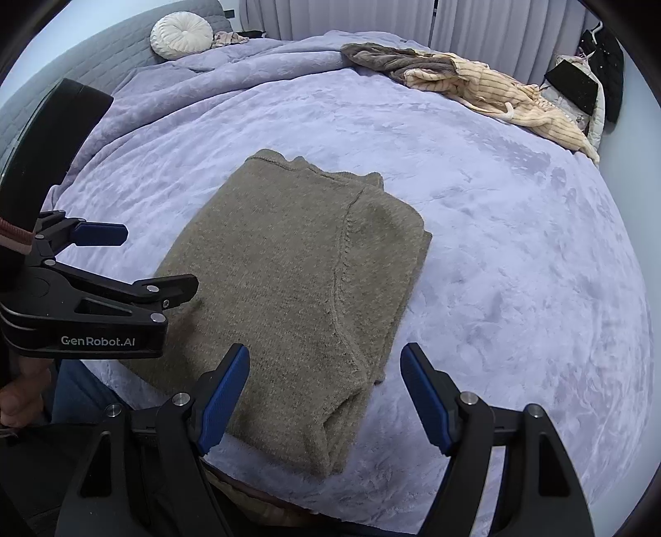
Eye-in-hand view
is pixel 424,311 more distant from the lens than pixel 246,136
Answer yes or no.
No

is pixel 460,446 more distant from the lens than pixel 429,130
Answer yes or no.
No

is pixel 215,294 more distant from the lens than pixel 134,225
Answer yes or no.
No

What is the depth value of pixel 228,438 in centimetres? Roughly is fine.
I'd estimate 18 cm.

